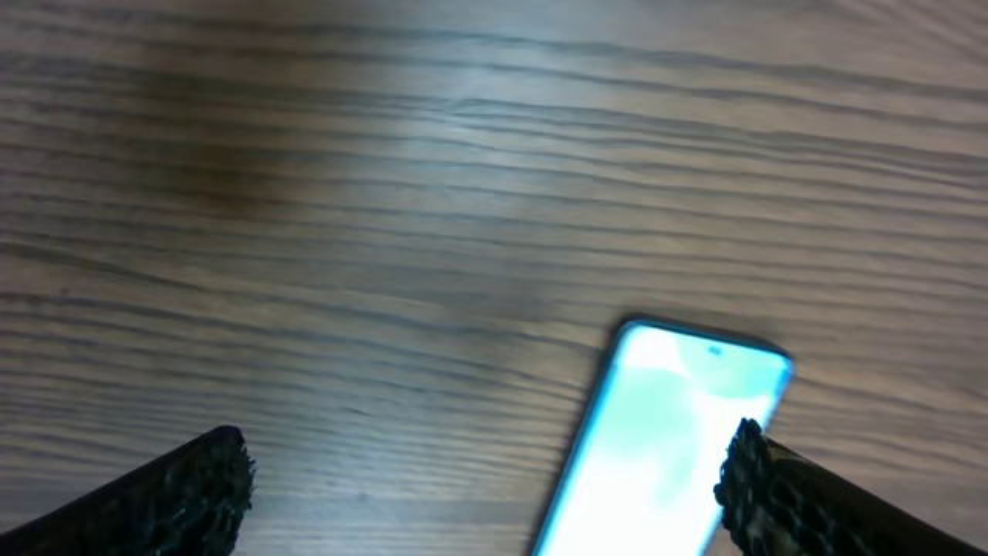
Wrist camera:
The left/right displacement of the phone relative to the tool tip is 70 mm to the right.
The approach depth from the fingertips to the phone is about 73 mm.
